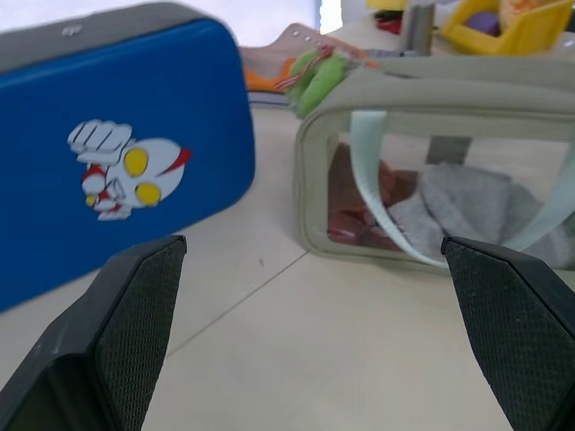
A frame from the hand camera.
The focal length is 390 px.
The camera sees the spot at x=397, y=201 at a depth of 0.318 meters.
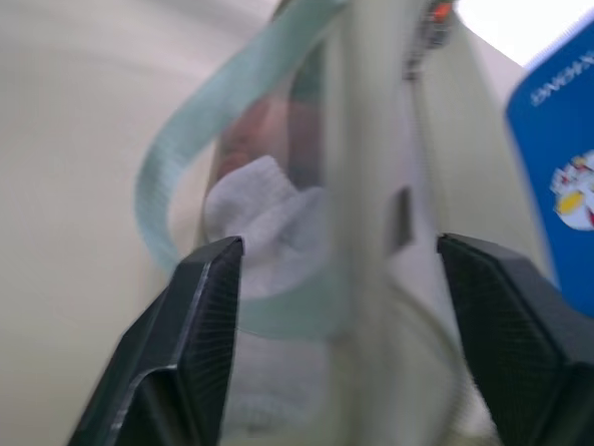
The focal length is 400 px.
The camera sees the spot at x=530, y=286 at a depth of 0.068 meters.
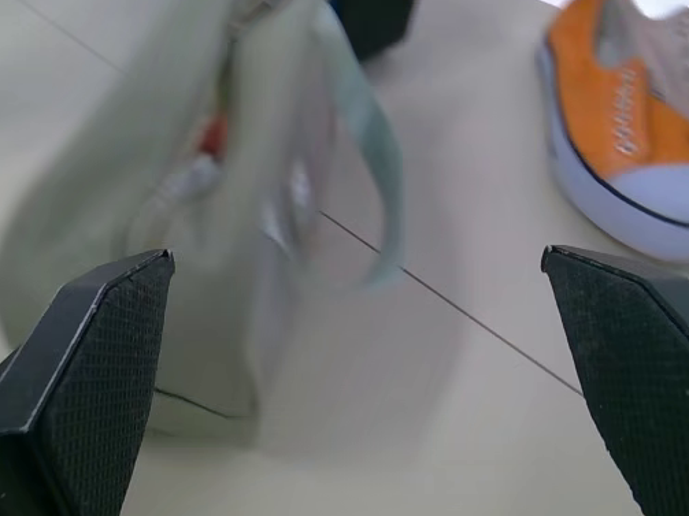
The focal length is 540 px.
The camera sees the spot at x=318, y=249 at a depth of 0.295 meters.
